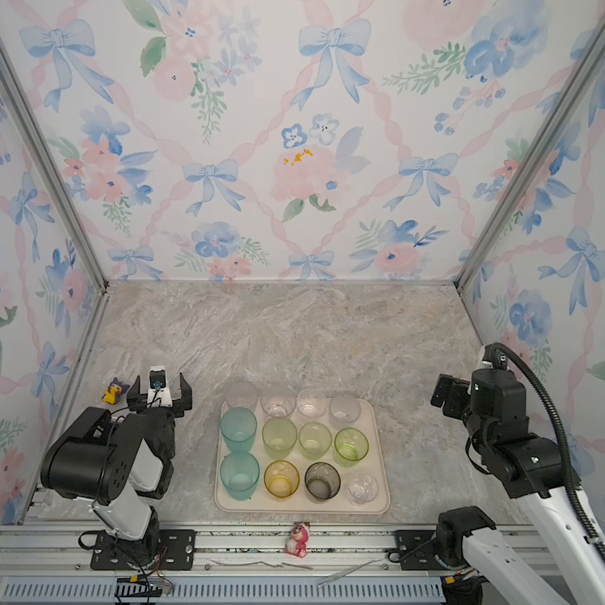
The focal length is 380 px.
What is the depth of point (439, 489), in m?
0.836
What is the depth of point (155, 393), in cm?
75.1
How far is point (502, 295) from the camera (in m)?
1.085
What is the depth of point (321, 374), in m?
1.030
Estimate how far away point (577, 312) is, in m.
0.827
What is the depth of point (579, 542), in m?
0.440
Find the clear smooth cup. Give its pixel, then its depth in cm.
(281, 401), 89.5 cm
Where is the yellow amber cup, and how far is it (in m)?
(282, 478), 0.840 m
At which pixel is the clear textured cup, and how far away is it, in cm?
(242, 394), 88.5 cm
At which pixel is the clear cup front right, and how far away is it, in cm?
(371, 379), 102.1 cm
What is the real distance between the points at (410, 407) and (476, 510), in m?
0.308
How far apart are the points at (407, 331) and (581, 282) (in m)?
0.419
